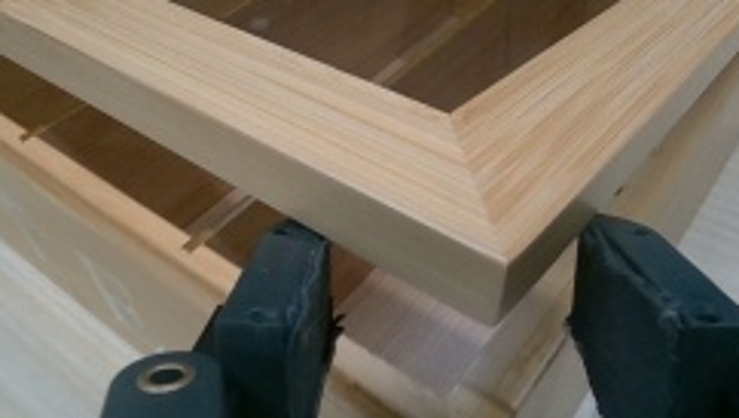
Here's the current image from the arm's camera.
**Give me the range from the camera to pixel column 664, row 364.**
6.7 centimeters.

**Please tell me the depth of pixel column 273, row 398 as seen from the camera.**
6.8 centimeters.

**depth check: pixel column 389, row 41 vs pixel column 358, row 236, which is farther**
Pixel column 389, row 41.

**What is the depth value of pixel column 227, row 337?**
6.7 centimeters.

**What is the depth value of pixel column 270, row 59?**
10.3 centimeters.

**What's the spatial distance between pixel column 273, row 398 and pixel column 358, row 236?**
2.5 centimeters.

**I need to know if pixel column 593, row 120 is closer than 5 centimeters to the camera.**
No.

